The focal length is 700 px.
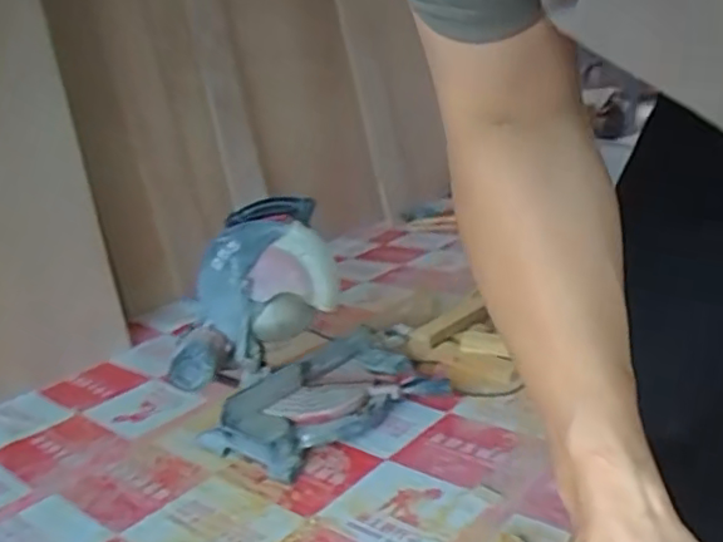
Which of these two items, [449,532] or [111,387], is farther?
[111,387]

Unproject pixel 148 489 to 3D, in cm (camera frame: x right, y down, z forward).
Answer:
(-38.4, 39.5, 126.3)

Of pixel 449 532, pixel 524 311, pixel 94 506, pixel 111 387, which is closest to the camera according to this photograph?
pixel 524 311

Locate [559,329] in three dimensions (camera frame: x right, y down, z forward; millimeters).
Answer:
(107, 31, 378)

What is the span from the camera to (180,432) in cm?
145.0

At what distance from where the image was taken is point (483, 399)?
1.461 m

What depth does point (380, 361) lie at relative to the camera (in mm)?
1535

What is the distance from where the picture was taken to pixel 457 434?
1351 millimetres

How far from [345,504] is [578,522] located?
0.860 meters

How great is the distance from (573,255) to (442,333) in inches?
51.62

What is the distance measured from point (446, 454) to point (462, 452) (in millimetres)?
32

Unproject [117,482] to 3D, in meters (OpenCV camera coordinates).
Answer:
(-0.458, 0.397, 1.315)

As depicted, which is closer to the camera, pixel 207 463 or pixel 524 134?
pixel 524 134

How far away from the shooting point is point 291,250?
4.539 ft

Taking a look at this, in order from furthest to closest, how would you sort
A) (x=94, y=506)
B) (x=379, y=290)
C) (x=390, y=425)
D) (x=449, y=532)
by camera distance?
(x=379, y=290) → (x=390, y=425) → (x=94, y=506) → (x=449, y=532)

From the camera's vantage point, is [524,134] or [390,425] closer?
[524,134]

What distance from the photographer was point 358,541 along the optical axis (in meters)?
1.093

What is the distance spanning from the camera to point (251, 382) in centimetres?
141.3

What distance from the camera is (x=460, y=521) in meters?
1.094

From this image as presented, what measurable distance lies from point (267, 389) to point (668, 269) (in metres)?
0.982

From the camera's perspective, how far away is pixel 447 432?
1.359 meters

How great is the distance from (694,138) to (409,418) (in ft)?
3.149

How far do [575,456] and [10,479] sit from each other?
1.271 m
